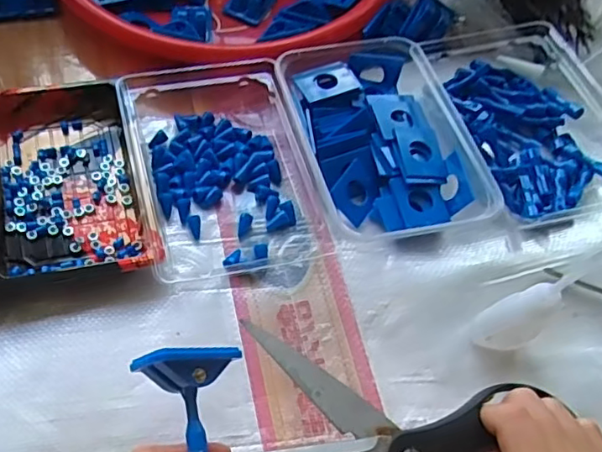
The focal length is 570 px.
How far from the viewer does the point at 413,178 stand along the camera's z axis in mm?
417

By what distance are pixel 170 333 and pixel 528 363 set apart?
0.225 meters

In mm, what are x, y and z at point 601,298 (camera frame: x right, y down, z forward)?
(190, 49, 408)

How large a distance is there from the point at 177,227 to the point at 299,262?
8.7cm

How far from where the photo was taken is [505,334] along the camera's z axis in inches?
14.17

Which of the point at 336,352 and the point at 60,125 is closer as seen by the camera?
the point at 336,352

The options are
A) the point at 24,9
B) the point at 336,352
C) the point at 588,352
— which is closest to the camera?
the point at 336,352

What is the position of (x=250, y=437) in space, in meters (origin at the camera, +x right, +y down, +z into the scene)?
(-0.029, 0.122, 0.320)

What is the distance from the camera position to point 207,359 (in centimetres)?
25.4

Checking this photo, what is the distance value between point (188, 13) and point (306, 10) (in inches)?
3.81

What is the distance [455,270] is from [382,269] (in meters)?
0.048

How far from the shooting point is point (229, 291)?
36.9 centimetres

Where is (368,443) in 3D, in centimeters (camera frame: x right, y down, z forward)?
(3.1, 10.6, 27.8)

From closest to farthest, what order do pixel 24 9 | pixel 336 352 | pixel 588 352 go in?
pixel 336 352, pixel 588 352, pixel 24 9

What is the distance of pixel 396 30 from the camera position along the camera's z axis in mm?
502

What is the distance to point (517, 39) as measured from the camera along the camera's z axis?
20.73 inches

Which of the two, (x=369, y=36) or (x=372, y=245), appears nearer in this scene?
(x=372, y=245)

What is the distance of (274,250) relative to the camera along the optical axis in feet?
1.281

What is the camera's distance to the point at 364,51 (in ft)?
1.535

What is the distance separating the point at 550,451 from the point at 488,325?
0.084 meters

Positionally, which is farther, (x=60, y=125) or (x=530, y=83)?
(x=530, y=83)

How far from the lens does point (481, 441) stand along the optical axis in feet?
1.011

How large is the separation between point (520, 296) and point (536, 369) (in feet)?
0.233
